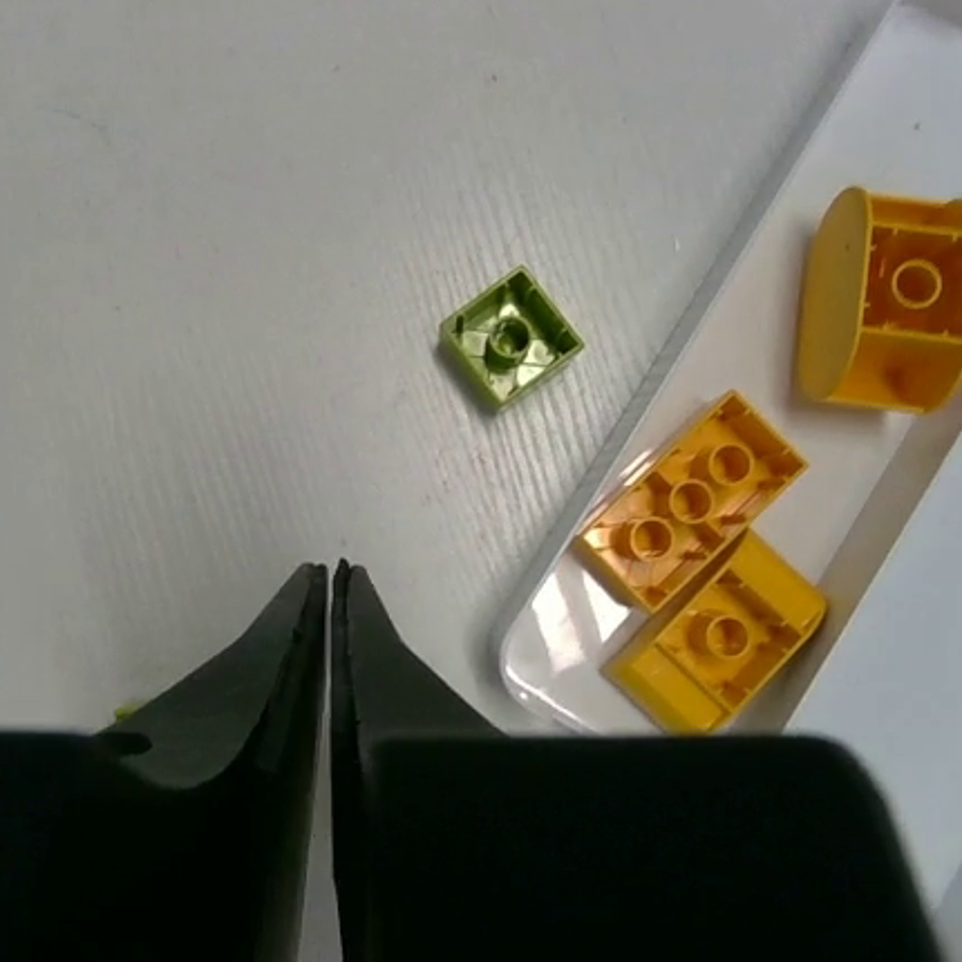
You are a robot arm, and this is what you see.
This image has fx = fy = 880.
- If the orange oval lego @ <893, 300> is handed over to where the green lego @ <513, 341> sits, which way does it travel in the image, left or right?
- left
- Suppose a grasp at the current spot misses the green lego @ <513, 341>. Seen from the camera, which side of the green lego @ <513, 341> did the empty grasp land on, right or left?
- left
